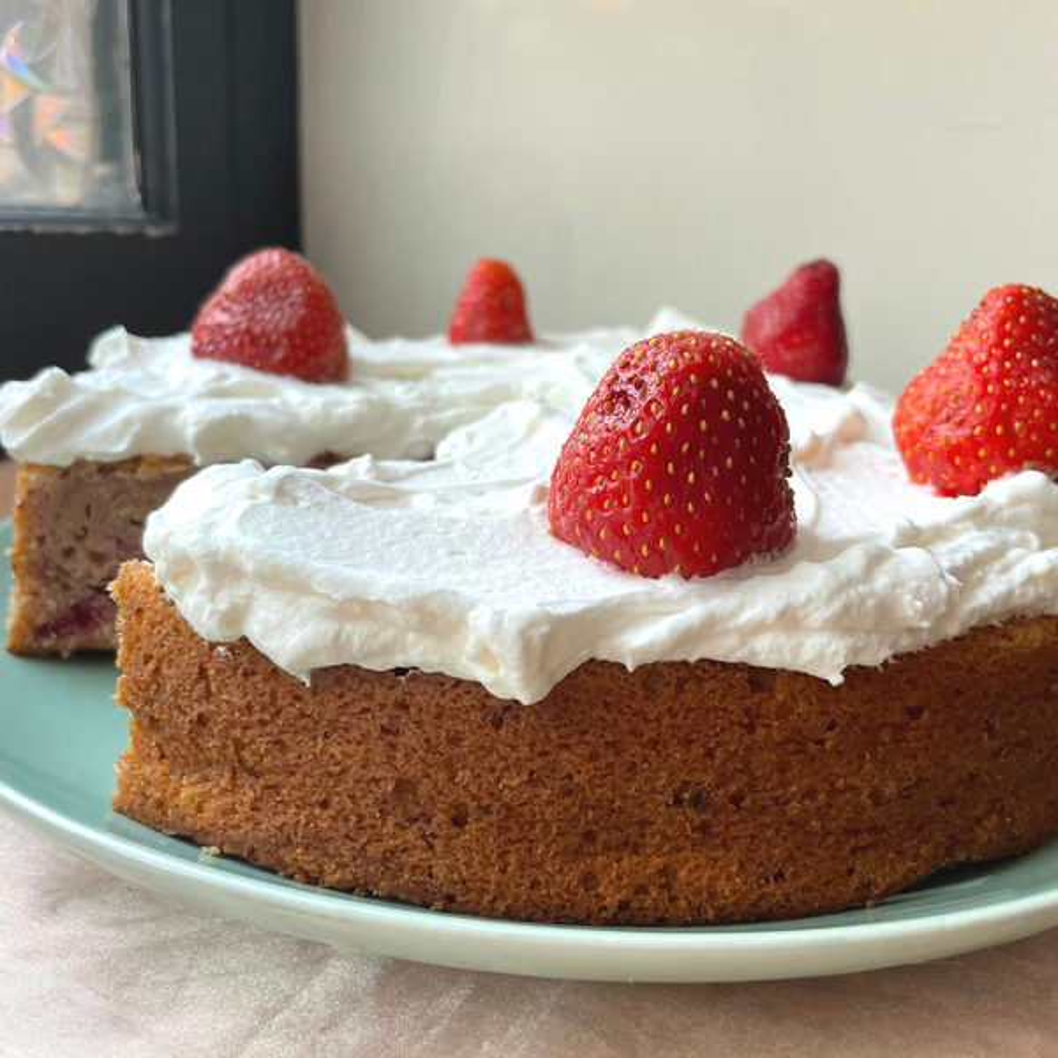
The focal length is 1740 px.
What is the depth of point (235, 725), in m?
0.23
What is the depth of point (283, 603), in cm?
22.7
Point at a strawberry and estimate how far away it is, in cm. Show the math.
Position in the image: (678, 462)
Edge pixels: (603, 559), (755, 358)
Apparent size = sqrt((755 - 603)**2 + (559 - 358)**2) = 252 px
Physical size ~ 3.3 cm
Distance from the camera = focal length * physical size / apparent size = 1740 * 3.3 / 252 = 22.8 cm
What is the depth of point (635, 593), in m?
0.23
